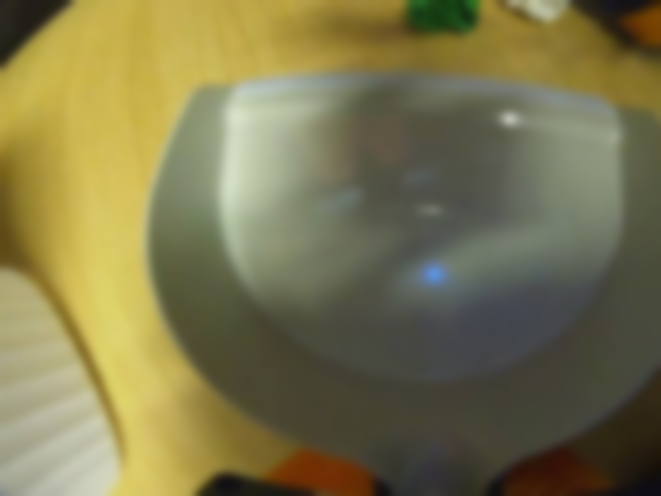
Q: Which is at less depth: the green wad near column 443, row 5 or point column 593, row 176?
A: point column 593, row 176
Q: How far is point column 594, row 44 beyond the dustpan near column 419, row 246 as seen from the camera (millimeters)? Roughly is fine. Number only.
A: 35
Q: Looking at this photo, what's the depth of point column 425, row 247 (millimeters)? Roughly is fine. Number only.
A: 156
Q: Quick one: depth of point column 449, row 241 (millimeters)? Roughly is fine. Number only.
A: 154
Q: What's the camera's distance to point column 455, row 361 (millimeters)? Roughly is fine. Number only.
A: 138
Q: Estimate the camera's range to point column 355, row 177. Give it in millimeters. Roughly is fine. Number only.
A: 163
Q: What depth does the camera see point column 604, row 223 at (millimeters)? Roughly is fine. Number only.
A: 129
